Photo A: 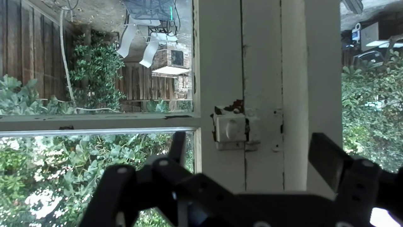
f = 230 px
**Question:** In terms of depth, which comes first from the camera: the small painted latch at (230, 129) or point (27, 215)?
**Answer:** the small painted latch at (230, 129)

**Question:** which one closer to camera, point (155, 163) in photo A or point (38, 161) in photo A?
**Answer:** point (155, 163) in photo A

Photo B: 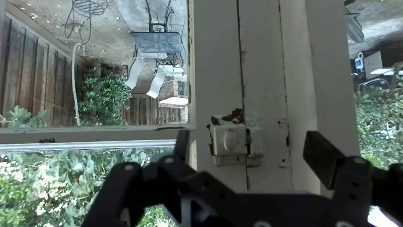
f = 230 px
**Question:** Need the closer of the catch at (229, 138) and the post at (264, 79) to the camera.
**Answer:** the catch

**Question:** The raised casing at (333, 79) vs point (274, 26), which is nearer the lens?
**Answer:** the raised casing at (333, 79)

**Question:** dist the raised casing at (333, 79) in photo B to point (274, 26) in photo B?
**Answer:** 0.09 metres

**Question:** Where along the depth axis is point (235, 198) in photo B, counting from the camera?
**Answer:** 0.08 metres

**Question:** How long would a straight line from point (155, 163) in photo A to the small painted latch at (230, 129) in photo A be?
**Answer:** 0.13 metres

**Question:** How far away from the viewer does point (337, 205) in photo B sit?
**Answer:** 0.08 metres

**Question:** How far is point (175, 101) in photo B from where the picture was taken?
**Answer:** 5.15 metres

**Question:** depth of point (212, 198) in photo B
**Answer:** 0.08 metres

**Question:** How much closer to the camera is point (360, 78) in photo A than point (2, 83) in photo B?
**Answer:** 0.98 metres

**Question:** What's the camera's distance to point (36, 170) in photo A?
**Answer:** 3.00 metres

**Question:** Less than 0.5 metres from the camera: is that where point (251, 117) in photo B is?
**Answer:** yes

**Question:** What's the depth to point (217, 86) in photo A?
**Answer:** 0.25 metres

